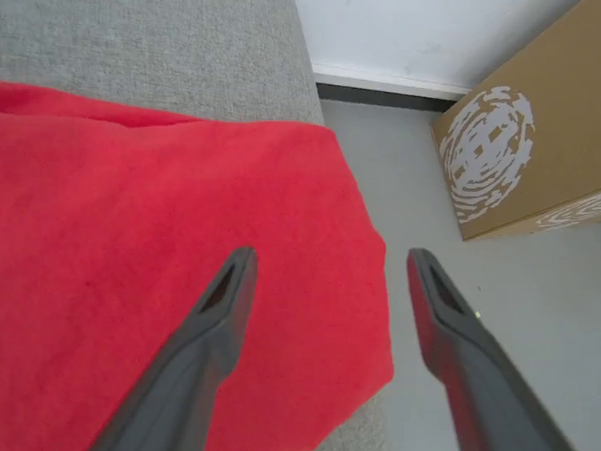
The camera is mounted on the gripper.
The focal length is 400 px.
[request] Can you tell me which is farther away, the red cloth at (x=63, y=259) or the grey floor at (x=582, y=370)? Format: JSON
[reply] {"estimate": "grey floor"}
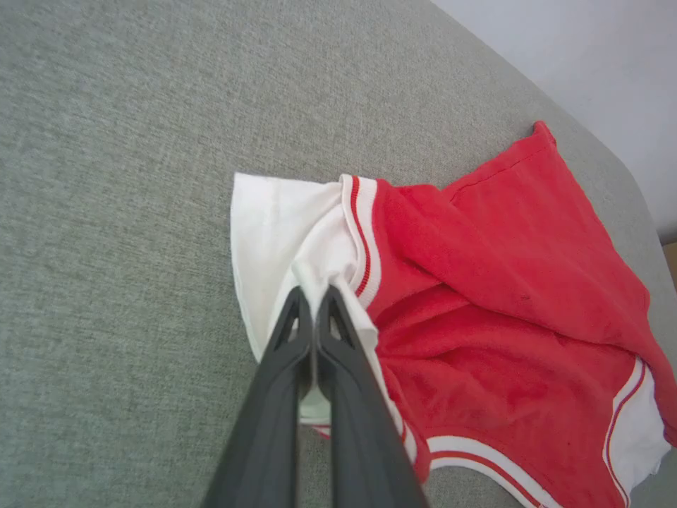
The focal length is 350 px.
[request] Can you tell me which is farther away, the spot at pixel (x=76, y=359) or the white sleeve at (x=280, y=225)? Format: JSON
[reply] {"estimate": "white sleeve at (x=280, y=225)"}
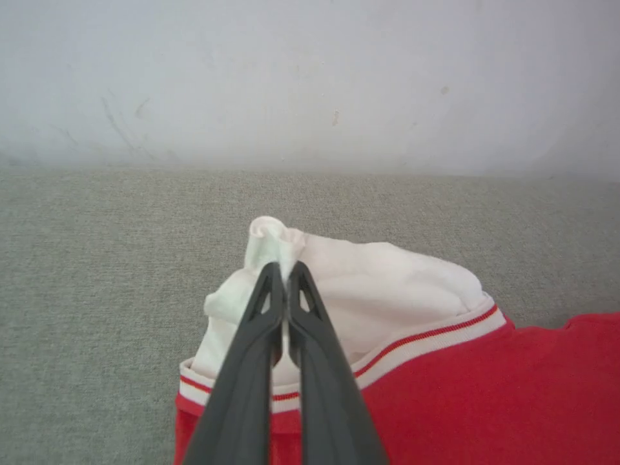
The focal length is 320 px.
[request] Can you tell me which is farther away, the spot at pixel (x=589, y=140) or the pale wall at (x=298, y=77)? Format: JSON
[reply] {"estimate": "spot at pixel (x=589, y=140)"}
